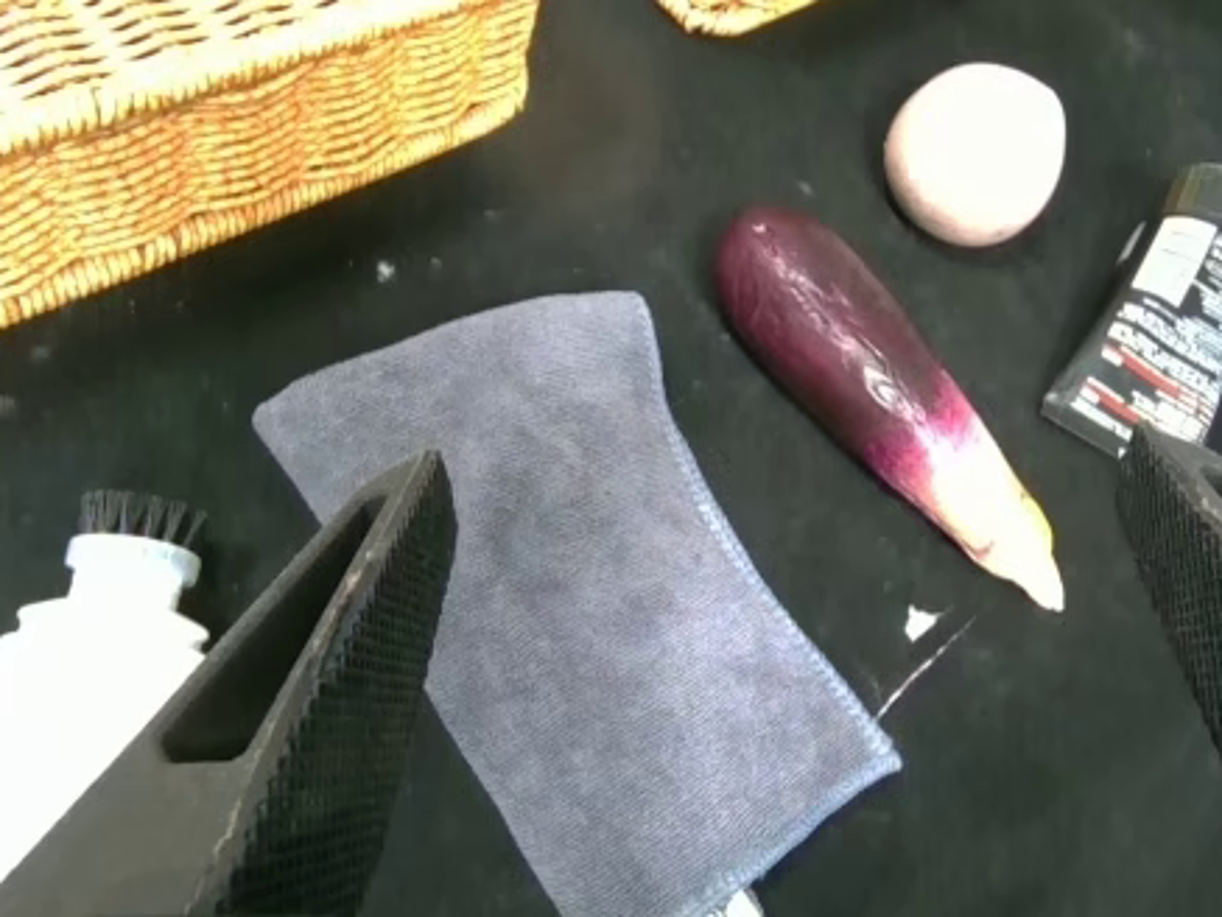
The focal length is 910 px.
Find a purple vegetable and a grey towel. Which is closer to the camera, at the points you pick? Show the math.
Purple vegetable: at (826, 331), depth ~ 28.7 cm
Grey towel: at (664, 731), depth ~ 23.5 cm
Compare the depths: 23.5 < 28.7
Closer: grey towel
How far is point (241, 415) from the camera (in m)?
0.247
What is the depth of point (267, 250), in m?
0.265
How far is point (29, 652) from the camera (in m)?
0.189
